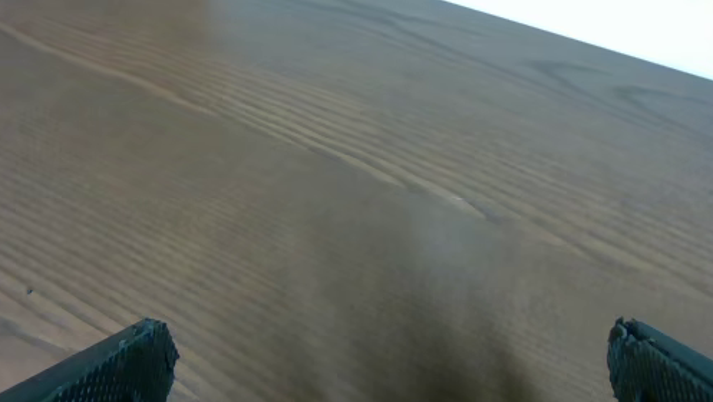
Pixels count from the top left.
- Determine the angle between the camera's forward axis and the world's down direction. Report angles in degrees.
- approx. 44 deg
